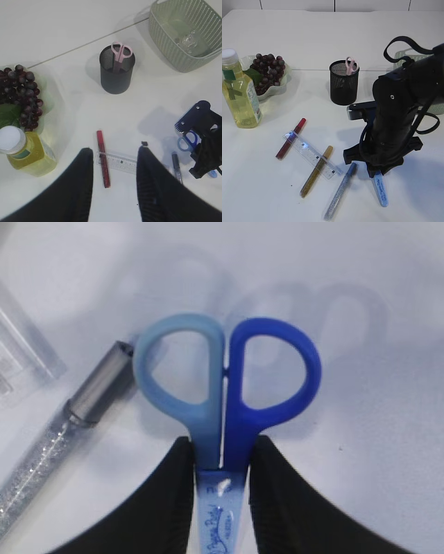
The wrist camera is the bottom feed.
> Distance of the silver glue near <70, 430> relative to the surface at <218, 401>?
Roughly 2.4 inches
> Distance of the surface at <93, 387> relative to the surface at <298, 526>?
Roughly 3.6 inches
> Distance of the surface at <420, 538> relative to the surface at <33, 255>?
Roughly 7.7 inches
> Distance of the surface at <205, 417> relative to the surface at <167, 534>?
Roughly 1.8 inches
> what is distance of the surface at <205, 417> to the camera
Roughly 4.3 inches
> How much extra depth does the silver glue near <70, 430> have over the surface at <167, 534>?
Roughly 2.3 inches
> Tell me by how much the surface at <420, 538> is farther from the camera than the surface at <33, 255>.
Roughly 1.2 inches
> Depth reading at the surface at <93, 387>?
Roughly 5.0 inches
